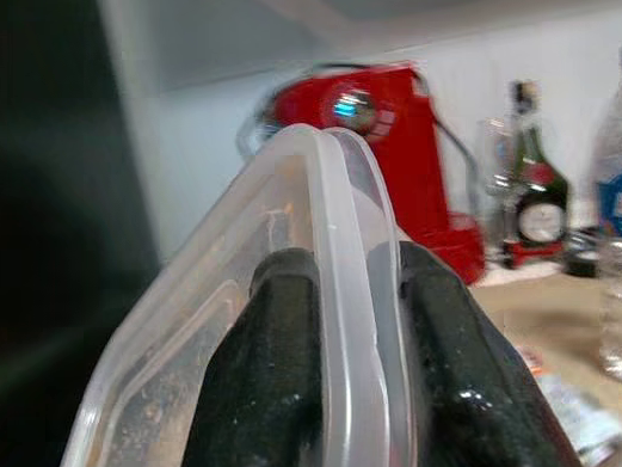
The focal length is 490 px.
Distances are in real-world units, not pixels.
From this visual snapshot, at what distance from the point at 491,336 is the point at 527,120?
66.3cm

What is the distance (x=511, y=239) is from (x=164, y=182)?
0.54 meters

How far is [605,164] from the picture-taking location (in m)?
0.27

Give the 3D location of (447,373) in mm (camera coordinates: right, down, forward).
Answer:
(18, 18, 62)

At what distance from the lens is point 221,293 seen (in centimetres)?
16.8

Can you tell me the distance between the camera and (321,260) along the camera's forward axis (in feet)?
0.27

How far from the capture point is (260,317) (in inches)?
2.76

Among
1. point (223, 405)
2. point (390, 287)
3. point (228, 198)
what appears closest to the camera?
point (223, 405)

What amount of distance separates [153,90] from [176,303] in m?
0.66

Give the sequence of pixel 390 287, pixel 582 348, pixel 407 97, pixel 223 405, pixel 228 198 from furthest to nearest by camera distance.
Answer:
1. pixel 407 97
2. pixel 582 348
3. pixel 228 198
4. pixel 390 287
5. pixel 223 405

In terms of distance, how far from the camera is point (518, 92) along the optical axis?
64.9 cm

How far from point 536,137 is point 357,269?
650 mm

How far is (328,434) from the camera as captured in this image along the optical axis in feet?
0.21

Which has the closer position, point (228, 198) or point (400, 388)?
point (400, 388)

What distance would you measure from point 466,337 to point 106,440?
0.20 meters

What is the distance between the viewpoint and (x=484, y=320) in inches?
2.82

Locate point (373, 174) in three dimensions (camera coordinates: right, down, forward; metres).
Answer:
(0.014, -0.014, 0.113)

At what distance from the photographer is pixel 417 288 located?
0.251 ft

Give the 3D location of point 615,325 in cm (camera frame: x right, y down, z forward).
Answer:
(18.5, 5.6, 29.0)

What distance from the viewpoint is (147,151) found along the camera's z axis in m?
0.77

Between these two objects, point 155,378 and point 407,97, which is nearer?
point 155,378

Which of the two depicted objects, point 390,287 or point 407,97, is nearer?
point 390,287
